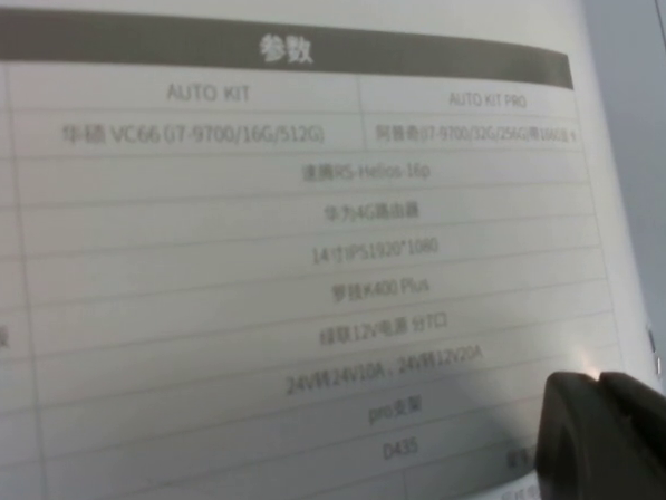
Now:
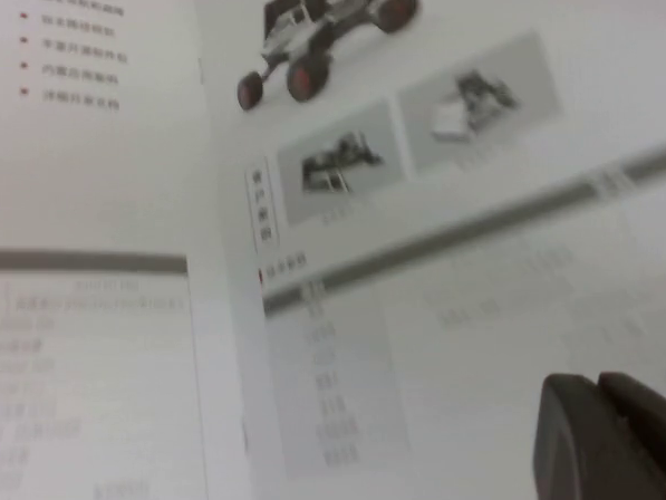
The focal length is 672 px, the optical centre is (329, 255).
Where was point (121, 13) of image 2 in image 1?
out of view
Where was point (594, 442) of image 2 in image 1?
on the gripper
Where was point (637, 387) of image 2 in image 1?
on the gripper
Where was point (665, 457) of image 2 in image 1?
on the gripper
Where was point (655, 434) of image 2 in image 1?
on the gripper
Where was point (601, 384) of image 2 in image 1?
on the gripper
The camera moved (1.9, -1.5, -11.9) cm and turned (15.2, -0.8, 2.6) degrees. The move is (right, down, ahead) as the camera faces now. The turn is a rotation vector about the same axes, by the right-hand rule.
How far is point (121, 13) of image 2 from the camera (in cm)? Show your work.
In image 1: out of view, so can't triangulate
Depth ≈ 26.7 cm
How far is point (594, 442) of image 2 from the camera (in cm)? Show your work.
In image 1: it moves with the camera, so can't triangulate
Depth ≈ 8.7 cm
